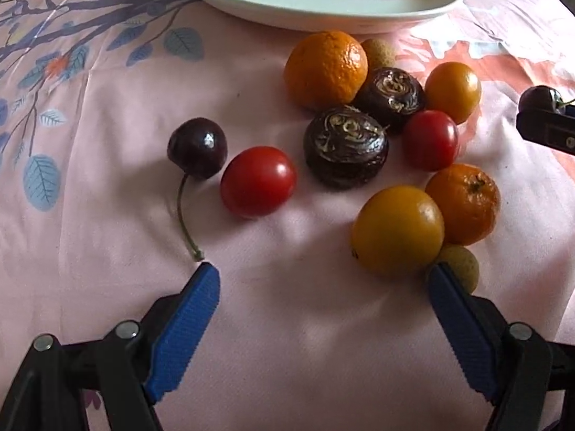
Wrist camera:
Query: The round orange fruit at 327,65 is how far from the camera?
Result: 14.8cm
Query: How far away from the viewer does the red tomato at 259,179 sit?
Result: 12.7cm
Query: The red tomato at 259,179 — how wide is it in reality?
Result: 3.3cm
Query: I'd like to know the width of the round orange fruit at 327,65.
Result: 4.3cm
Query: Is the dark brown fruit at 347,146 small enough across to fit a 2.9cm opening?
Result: No
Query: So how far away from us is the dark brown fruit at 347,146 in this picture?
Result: 14.1cm
